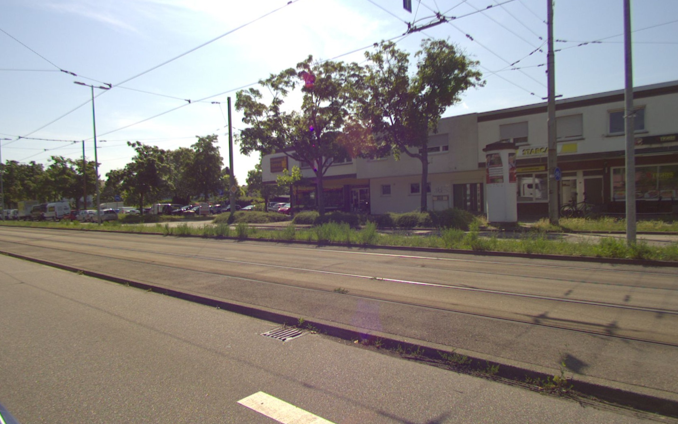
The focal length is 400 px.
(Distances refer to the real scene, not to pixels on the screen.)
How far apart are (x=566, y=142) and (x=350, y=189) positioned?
1795 cm

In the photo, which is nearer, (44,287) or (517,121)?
(44,287)

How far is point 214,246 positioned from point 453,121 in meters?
20.1

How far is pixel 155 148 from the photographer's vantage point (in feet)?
152

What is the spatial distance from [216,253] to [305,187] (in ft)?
78.4

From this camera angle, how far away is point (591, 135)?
24046mm

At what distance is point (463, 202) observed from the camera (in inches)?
1223

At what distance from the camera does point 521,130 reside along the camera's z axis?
2638 cm

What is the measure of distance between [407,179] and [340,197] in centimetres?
750

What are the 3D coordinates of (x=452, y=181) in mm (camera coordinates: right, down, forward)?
(8568, -2282, 31309)

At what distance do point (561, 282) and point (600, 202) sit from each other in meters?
23.1

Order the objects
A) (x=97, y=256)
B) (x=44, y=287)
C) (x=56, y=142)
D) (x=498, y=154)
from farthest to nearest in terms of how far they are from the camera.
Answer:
(x=56, y=142), (x=498, y=154), (x=97, y=256), (x=44, y=287)

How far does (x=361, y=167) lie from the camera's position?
110ft

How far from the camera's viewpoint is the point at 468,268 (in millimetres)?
8786

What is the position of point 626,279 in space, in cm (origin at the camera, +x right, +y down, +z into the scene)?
(490, 112, 724)

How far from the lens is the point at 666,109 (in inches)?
868

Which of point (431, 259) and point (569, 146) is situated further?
point (569, 146)

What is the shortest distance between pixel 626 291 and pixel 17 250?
1981 cm

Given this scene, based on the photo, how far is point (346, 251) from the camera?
40.2 feet

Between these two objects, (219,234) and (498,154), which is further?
(498,154)

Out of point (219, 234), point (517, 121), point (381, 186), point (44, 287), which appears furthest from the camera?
point (381, 186)

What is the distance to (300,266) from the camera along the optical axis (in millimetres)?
9712

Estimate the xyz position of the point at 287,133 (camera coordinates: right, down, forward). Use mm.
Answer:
(-3391, -5005, 26385)
